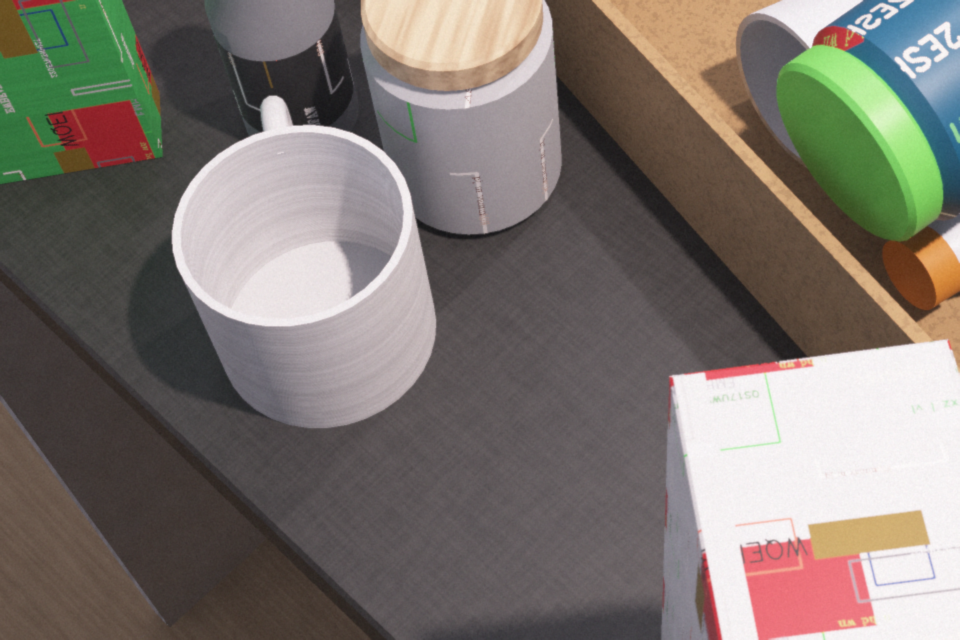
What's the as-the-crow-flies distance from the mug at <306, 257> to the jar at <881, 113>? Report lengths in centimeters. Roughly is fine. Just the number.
24

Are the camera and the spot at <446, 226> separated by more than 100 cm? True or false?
false

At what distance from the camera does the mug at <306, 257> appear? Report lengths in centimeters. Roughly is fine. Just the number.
65

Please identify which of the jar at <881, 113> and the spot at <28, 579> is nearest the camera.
jar at <881, 113>

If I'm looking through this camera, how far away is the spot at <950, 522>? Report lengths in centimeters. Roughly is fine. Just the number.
35

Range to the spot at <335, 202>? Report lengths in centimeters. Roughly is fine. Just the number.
63

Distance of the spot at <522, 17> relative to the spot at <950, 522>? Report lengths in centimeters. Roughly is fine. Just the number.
29

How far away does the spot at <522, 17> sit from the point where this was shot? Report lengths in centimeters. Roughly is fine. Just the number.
57

